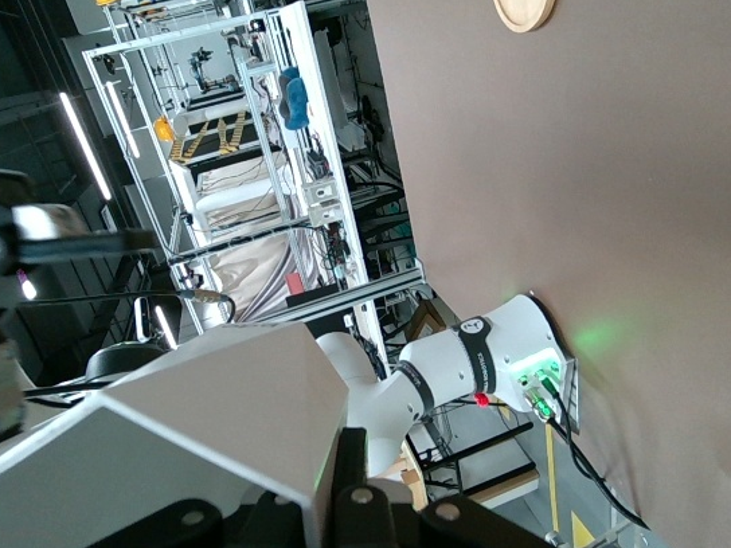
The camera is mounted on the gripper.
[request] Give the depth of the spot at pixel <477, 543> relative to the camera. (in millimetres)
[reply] 99 millimetres
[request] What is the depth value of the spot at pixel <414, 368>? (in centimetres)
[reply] 85.8 centimetres
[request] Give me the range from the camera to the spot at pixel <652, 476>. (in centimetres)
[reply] 71.6 centimetres
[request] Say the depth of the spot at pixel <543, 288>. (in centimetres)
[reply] 85.9 centimetres
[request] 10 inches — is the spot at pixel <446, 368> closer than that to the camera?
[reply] No
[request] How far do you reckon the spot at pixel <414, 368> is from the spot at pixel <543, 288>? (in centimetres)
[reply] 25.2 centimetres
